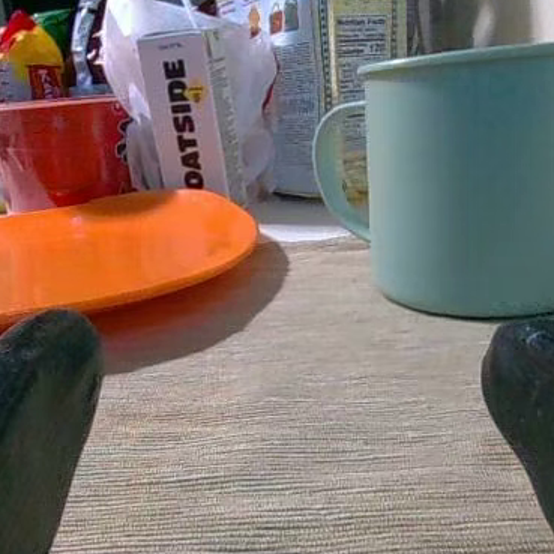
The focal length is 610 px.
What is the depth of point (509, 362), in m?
0.092
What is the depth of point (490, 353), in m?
0.099
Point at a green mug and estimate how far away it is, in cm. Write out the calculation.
Position in the image: (491, 143)
Opposite edges: (471, 49), (491, 316)
Span in pixels = √((491 − 471)² + (316 − 49)²) = 268 px
Physical span ≈ 8.1 cm
Depth = focal length × physical span / span in pixels = 610 × 8.1 / 268 = 18.4 cm
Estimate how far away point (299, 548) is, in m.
0.103
